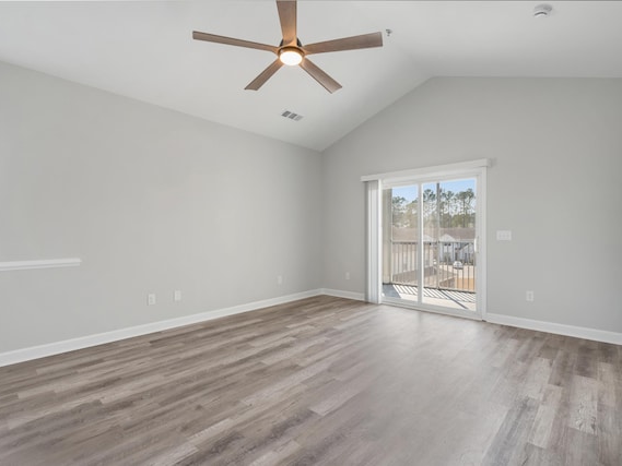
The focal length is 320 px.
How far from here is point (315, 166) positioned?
251 inches

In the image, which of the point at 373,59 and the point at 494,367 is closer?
the point at 494,367

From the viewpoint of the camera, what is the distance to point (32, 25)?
287 cm

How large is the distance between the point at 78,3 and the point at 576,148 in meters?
5.22

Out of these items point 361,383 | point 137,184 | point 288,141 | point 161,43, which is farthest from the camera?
point 288,141

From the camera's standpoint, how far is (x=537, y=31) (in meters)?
2.85

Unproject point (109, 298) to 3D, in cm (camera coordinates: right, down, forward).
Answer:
(-231, 76, 382)

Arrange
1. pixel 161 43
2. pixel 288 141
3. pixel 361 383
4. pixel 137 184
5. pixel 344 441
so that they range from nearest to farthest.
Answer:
pixel 344 441 < pixel 361 383 < pixel 161 43 < pixel 137 184 < pixel 288 141

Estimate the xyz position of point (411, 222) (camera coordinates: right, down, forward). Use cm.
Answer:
(171, -19, 538)

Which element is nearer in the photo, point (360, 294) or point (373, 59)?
point (373, 59)

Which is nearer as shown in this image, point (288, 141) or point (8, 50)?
point (8, 50)

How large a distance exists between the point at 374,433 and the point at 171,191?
3693mm

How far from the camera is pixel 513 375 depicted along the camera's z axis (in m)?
2.74

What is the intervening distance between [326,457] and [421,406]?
868mm

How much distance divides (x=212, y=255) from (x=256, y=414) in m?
2.88

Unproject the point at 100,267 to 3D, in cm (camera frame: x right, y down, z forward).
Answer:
(-238, 39, 376)

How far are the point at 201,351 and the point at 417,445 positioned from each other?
2377 millimetres

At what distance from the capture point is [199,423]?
217 centimetres

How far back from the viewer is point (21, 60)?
10.5 ft

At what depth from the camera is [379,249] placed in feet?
18.7

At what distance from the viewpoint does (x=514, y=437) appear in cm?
193

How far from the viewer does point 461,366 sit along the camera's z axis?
2961mm

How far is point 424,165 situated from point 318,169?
7.15 ft
